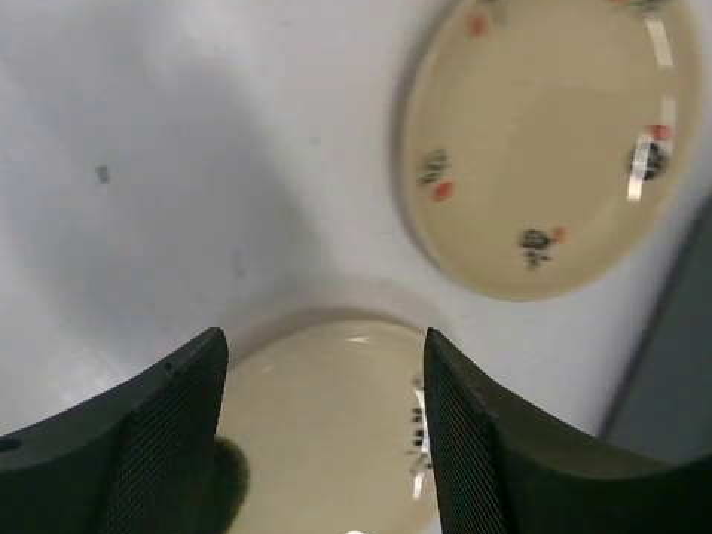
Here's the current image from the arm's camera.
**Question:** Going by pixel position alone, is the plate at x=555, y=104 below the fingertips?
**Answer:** no

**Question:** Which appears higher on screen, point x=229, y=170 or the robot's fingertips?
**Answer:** point x=229, y=170

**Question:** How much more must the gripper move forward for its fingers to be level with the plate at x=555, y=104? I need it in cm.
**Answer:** 13.8 centimeters

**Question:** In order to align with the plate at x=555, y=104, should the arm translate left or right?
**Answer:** right

